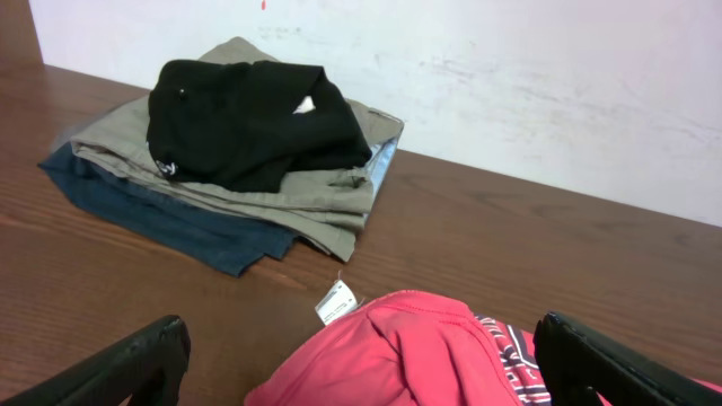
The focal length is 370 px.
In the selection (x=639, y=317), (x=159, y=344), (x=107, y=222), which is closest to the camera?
(x=159, y=344)

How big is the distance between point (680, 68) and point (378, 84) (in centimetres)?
42.8

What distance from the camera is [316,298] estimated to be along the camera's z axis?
311mm

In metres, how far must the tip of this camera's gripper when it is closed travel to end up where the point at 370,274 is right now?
0.258

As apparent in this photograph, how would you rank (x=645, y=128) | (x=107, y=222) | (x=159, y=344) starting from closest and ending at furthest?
(x=159, y=344) < (x=107, y=222) < (x=645, y=128)

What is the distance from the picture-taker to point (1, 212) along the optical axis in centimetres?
31.1

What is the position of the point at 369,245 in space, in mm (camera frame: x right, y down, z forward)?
(6, 43, 387)

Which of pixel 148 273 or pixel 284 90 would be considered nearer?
pixel 148 273

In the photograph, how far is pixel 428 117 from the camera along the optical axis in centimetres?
57.8

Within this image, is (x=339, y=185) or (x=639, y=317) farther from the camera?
(x=639, y=317)

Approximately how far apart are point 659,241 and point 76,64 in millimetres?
946

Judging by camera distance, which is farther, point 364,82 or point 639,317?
point 364,82

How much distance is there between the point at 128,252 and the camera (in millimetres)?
307

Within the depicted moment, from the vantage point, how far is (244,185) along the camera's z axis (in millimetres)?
329

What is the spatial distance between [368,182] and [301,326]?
0.464 ft

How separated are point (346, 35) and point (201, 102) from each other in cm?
26.9

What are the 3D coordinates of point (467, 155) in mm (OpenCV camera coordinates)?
(171, -81, 605)

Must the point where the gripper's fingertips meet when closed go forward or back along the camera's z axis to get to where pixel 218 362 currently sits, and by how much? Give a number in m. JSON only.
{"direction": "forward", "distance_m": 0.151}

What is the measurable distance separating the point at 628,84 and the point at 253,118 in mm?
532

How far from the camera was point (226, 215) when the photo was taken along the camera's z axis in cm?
33.2

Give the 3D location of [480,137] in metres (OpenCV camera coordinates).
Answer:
(0.186, -0.108, 0.587)

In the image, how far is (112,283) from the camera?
278 millimetres

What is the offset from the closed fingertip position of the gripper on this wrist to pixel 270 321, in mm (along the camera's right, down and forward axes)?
(-71, 57, 187)

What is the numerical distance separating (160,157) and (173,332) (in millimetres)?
266

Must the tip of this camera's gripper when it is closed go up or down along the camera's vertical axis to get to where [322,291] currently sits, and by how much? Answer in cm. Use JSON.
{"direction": "down", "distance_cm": 4.3}

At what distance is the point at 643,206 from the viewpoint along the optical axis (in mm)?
630

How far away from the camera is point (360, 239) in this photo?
391 mm
